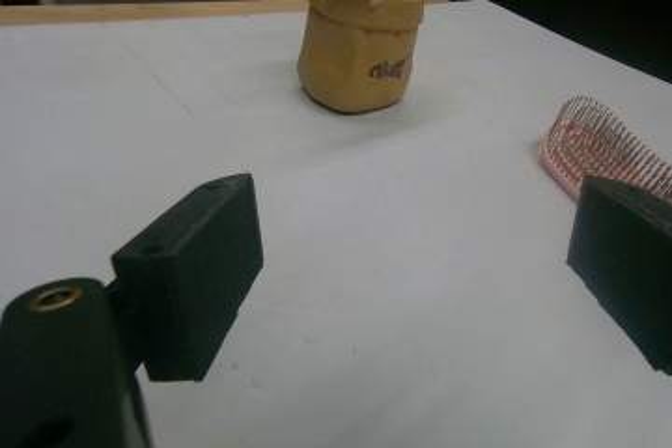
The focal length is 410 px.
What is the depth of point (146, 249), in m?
0.068
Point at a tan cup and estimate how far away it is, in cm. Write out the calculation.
Pixel: (361, 56)
Edge pixels: (299, 56), (411, 56)
Size in the image = 411 - 299 = 112 px
True size ≈ 7.8 cm
Distance = focal length × true size / size in the image = 410 × 7.8 / 112 = 28.6 cm
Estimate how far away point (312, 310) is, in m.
0.166
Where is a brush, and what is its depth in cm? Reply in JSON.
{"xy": [600, 154], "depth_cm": 28.8}
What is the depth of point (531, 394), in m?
0.158
